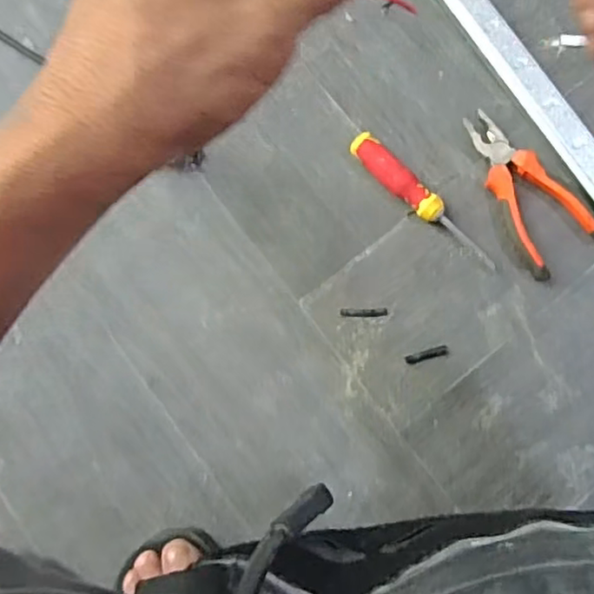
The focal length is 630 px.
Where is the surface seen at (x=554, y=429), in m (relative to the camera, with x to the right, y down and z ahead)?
(0.241, 0.121, 0.568)

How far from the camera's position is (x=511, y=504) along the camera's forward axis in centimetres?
56.9

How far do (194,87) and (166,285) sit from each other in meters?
0.438

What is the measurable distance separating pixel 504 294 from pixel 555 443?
0.144m

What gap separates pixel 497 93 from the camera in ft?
1.993

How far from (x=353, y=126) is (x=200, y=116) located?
43.8 centimetres

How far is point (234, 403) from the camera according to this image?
61.2cm

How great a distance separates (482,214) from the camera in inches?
23.37

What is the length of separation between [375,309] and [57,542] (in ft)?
1.121

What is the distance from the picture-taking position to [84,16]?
0.206 metres

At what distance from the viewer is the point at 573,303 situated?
574 millimetres

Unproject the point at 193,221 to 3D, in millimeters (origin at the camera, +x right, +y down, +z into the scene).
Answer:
(-93, -75, 629)

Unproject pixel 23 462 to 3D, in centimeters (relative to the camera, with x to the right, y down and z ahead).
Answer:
(-23.5, 14.3, 63.9)

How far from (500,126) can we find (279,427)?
361 millimetres

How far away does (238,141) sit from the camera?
24.98 inches

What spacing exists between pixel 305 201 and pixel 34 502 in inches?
14.14

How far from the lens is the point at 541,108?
0.583 meters

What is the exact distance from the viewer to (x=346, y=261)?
2.006 ft

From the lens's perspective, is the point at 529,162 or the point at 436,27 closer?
the point at 529,162
